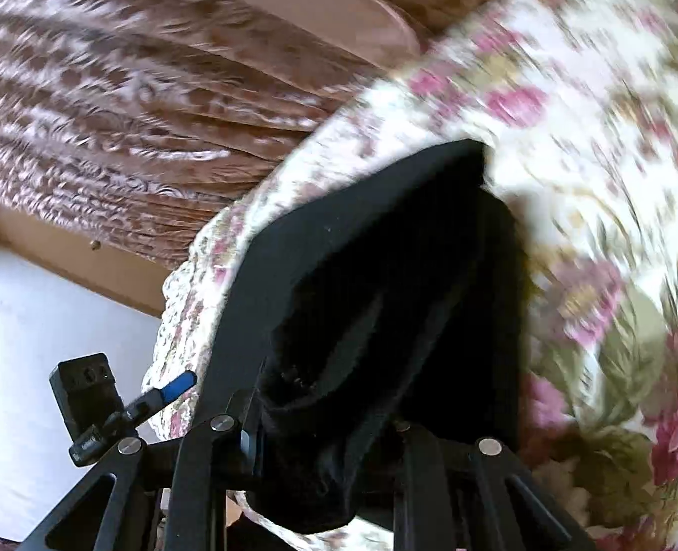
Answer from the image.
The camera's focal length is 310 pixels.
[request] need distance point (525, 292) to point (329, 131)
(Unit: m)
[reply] 0.414 m
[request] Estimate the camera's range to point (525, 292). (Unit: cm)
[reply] 16.6 cm
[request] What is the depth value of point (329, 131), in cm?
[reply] 47.2 cm
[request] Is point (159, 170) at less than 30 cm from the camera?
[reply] no
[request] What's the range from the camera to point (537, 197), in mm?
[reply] 179 mm
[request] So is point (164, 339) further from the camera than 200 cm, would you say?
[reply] no
